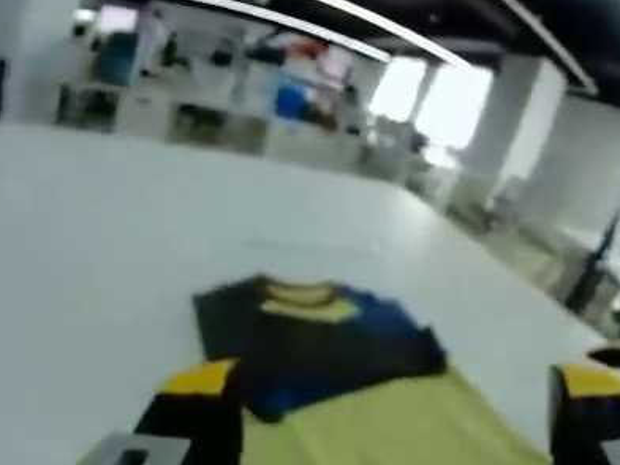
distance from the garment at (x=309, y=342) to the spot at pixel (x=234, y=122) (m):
4.66
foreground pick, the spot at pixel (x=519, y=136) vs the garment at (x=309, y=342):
garment at (x=309, y=342)
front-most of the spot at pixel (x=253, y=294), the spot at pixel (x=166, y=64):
spot at pixel (x=253, y=294)
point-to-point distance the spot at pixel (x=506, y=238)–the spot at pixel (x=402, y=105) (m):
4.70
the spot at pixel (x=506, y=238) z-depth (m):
3.77
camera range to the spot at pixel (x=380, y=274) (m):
0.65
